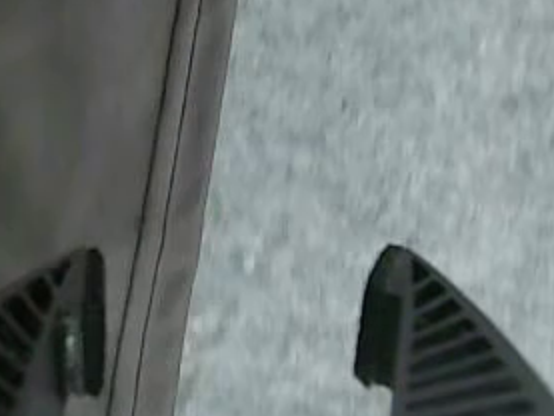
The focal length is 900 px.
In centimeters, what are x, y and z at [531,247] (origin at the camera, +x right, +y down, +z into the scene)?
(7.6, 1.1, 28.0)

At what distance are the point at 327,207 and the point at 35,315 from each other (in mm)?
165

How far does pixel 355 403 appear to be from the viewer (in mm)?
275

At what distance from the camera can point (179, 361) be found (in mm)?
267

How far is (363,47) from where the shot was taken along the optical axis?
27.1 centimetres

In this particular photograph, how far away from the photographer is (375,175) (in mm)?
273

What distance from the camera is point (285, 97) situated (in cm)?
26.8

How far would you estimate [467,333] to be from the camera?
110 millimetres

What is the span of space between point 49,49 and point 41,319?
0.532 ft

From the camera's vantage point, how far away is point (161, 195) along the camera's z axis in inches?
10.39

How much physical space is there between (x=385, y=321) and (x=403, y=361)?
0.01 meters

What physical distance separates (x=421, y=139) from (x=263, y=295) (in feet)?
0.22

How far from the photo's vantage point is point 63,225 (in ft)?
0.85

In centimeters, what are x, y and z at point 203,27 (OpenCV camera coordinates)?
(-2.2, -5.4, 26.4)

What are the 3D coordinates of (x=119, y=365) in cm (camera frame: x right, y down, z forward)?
(-4.6, 4.5, 26.4)

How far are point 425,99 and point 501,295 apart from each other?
0.06 meters

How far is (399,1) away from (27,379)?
200 mm

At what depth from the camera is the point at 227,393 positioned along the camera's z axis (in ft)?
0.88
